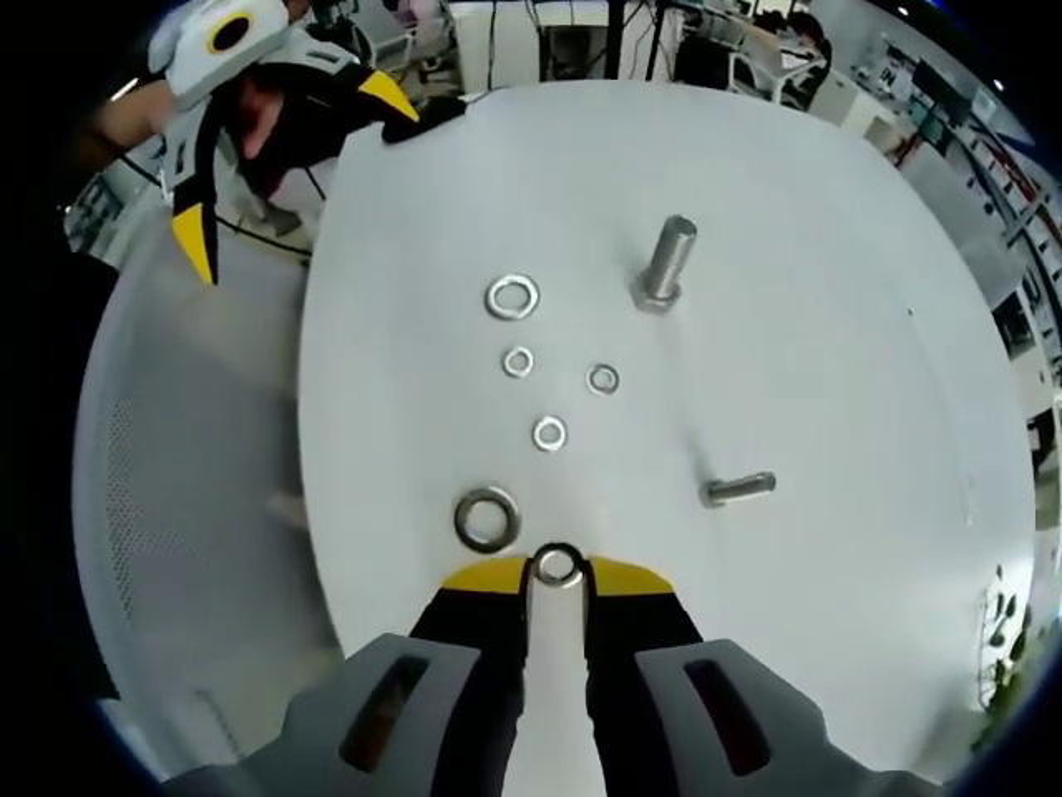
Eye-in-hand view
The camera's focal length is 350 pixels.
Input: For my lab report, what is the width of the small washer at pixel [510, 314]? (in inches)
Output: 1.3 in
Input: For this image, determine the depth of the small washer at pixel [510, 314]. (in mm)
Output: 212 mm
